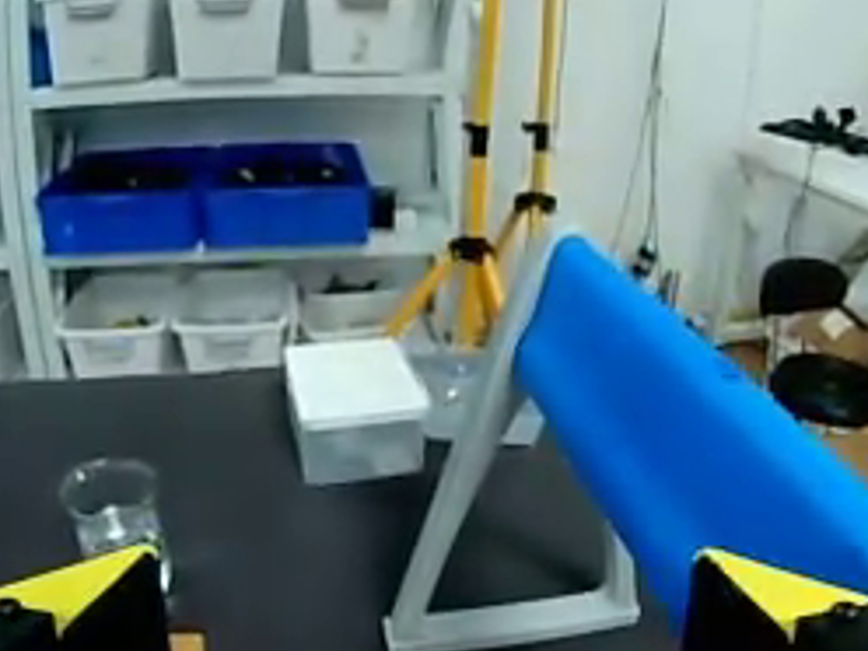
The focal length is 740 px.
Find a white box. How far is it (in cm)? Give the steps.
Pixel: (355, 407)
Edge pixels: (292, 416), (428, 402)
Apparent span = sqrt((428 - 292)^2 + (416 - 402)^2) = 137 px
True span: about 10.8 cm
Depth = focal length * true span / apparent span = 740 * 10.8 / 137 = 58.3 cm
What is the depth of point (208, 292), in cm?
212.3
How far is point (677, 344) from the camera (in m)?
0.238
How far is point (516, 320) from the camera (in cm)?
34.4
